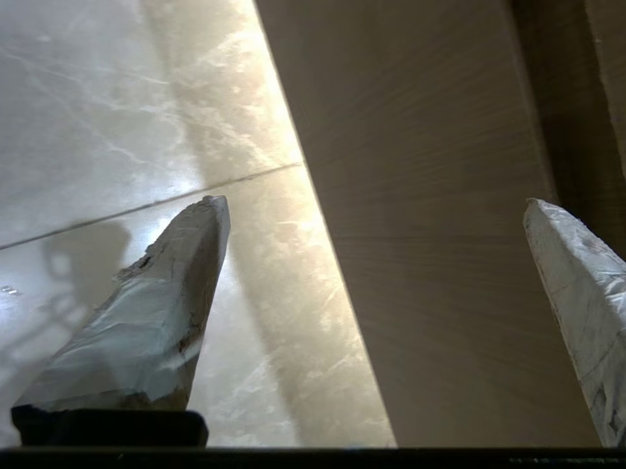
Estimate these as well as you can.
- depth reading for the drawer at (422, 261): 28.7 cm
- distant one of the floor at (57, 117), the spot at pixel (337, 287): The spot at pixel (337, 287)
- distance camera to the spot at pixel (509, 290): 21.7 cm
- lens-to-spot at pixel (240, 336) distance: 60.5 cm
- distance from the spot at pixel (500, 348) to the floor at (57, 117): 55.7 cm
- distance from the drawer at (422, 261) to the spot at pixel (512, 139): 12.3 cm
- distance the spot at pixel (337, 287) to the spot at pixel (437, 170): 44.4 cm
